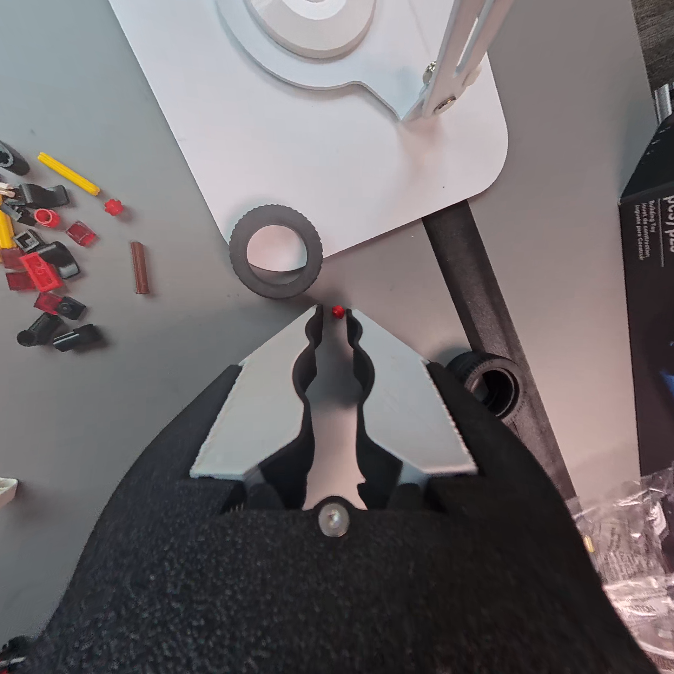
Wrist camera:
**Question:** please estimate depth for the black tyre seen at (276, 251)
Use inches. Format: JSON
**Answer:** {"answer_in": 5.6}

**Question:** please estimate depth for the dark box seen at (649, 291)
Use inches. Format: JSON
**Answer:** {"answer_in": 7.1}

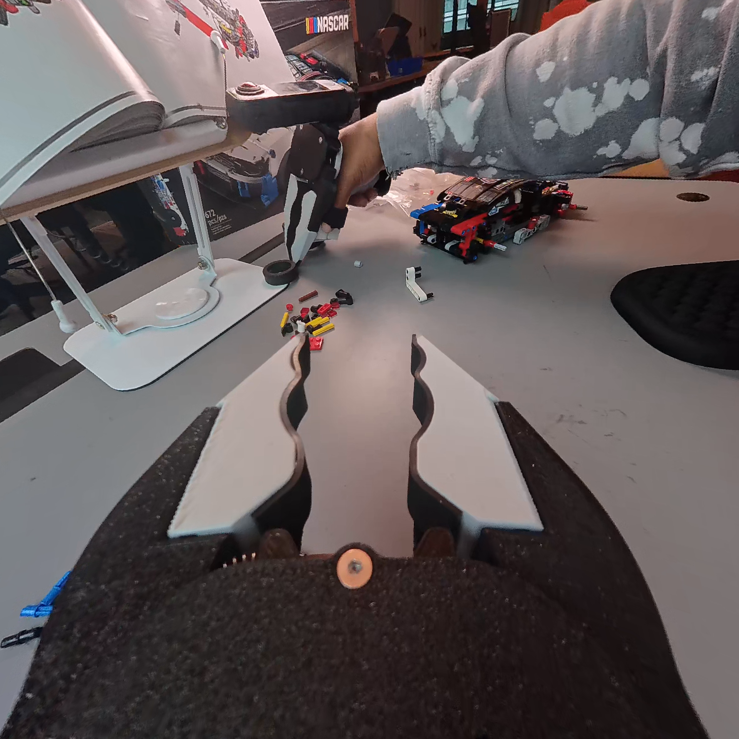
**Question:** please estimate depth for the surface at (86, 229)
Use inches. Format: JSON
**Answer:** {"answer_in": 57.9}

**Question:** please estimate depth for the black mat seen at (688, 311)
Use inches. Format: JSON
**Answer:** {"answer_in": 9.8}

